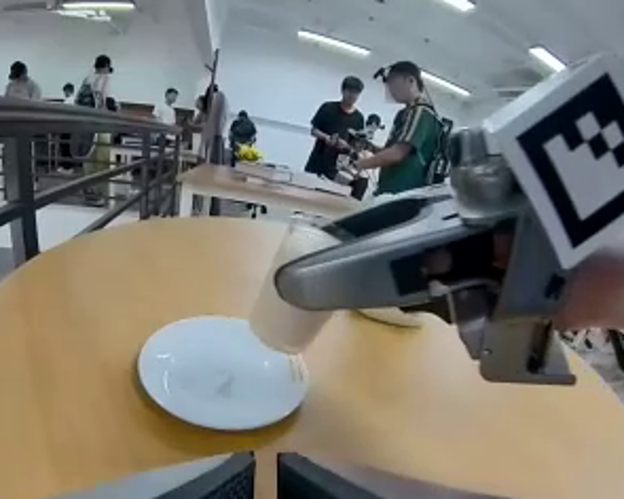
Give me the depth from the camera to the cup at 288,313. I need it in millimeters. 187 mm.
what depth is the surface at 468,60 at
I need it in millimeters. Maybe 5239 mm.
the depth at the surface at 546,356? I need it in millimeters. Around 158 mm.
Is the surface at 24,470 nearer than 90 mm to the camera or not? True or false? false
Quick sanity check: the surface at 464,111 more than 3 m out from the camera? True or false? true
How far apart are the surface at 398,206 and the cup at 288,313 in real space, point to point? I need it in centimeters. I get 9.8 cm.
